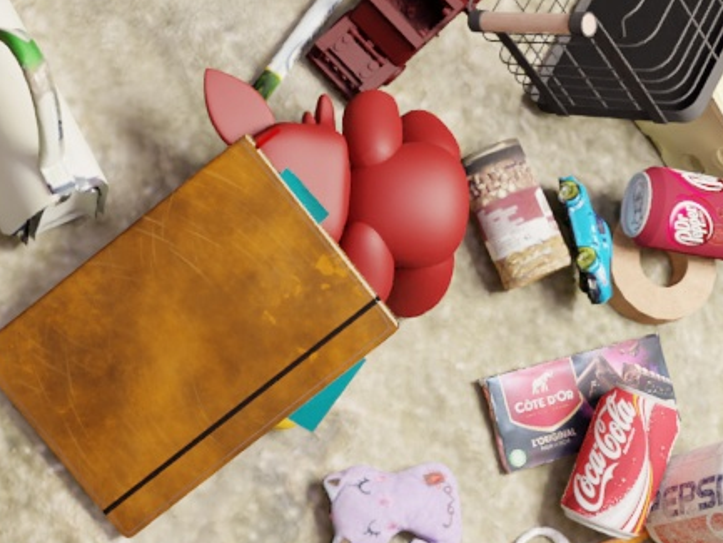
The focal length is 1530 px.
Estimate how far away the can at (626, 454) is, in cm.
113.8
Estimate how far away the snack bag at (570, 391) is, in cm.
117.5
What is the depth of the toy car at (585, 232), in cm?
118.0
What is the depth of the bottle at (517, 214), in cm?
116.6
